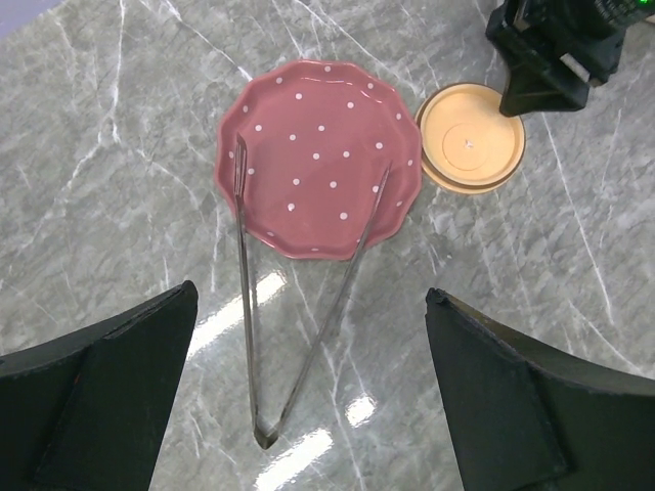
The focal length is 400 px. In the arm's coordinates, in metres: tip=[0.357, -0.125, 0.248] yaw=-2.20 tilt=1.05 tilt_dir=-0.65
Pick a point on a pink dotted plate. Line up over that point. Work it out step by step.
Pink dotted plate: at (318, 153)
Where the gripper would land: (312, 307)
Error right in the picture: about 0.002 m
Error up in the picture: about 0.147 m
Picture right, in the arm's axes = (cos(yaw), sin(yaw)) = (cos(-2.20), sin(-2.20)) = (-0.589, -0.808)
Picture up, in the arm's axes = (-sin(yaw), cos(yaw)) = (0.808, -0.589)
Move = error right * picture right + error up * picture up = 0.002 * (-0.589, -0.808) + 0.147 * (0.808, -0.589) = (0.118, -0.088) m
Goal = tip + move = (0.357, -0.125) + (0.118, -0.088) = (0.475, -0.213) m
Distance to move = sqrt(0.118^2 + (-0.088)^2) = 0.147 m
Lined up before the move (within 0.02 m)? 0.147 >= 0.02, so no
